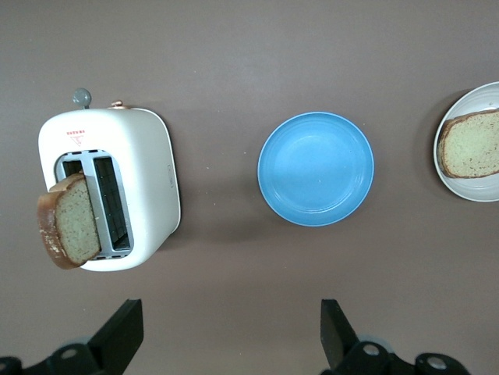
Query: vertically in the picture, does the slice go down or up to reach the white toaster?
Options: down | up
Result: up
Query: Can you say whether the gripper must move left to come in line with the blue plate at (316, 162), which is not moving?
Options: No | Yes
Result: No
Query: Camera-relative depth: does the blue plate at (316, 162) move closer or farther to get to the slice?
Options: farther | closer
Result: closer
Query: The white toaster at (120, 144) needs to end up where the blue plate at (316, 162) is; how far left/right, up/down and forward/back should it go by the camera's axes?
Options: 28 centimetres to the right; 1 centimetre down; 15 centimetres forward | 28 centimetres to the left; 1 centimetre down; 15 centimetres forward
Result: 28 centimetres to the right; 1 centimetre down; 15 centimetres forward
